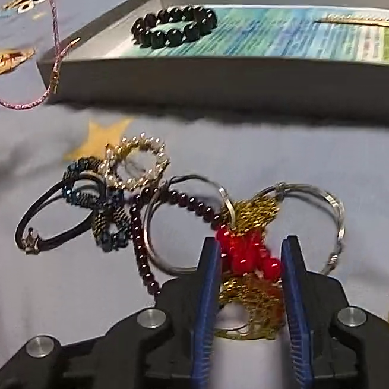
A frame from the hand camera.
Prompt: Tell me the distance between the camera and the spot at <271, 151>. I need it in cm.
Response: Somewhere near 17.7 cm.

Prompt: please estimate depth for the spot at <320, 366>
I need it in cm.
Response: Close to 6.2 cm.

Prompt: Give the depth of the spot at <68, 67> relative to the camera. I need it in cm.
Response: About 23.5 cm.

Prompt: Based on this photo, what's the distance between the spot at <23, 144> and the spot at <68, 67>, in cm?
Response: I'd say 6.5 cm.

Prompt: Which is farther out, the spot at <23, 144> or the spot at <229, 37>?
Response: The spot at <229, 37>, I'd say.

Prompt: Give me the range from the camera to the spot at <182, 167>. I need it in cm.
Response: I'd say 19.1 cm.

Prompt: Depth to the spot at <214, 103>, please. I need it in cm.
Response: Close to 20.6 cm.

